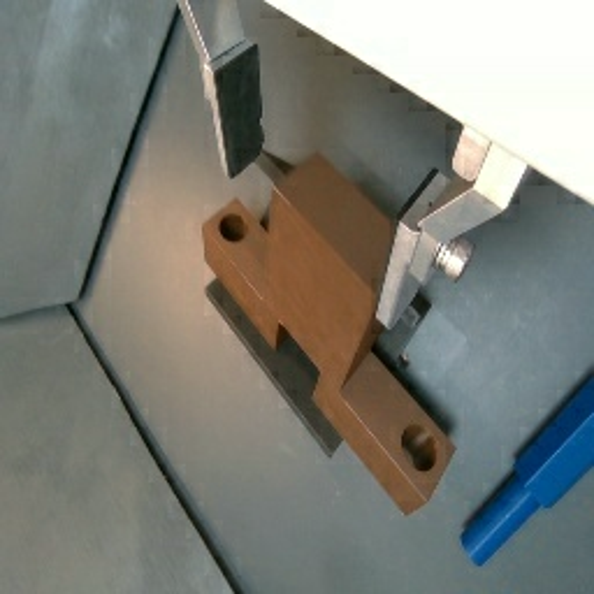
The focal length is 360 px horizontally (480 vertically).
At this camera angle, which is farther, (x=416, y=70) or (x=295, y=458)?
(x=295, y=458)

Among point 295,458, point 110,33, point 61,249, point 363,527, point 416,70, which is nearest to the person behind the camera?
point 416,70

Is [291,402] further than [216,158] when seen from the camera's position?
No

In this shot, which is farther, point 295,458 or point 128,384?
point 128,384

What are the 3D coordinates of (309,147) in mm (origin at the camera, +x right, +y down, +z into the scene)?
(13, -78, 252)

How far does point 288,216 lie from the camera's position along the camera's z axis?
16.0 cm

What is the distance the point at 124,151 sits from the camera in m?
0.326

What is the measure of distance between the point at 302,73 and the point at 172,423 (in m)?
0.246

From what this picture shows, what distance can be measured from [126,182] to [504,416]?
1.099 feet

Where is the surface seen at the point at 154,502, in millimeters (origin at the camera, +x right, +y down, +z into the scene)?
(-120, 136, 316)

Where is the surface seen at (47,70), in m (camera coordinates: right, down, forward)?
(-0.199, -0.139, 0.294)

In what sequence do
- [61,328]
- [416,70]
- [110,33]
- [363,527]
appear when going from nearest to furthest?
[416,70], [363,527], [110,33], [61,328]

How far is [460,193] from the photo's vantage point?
9.8 cm

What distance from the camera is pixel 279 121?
0.262 m

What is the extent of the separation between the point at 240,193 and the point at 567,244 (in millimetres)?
210

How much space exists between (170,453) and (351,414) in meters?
0.205

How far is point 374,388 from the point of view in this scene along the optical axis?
0.202 metres

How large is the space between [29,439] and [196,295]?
19.0 cm

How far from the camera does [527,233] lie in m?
0.195

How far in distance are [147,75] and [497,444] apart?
0.332 meters

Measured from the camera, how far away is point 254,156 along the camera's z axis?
16.6 cm

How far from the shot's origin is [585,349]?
18.6 centimetres

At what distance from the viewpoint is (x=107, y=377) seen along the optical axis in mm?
366
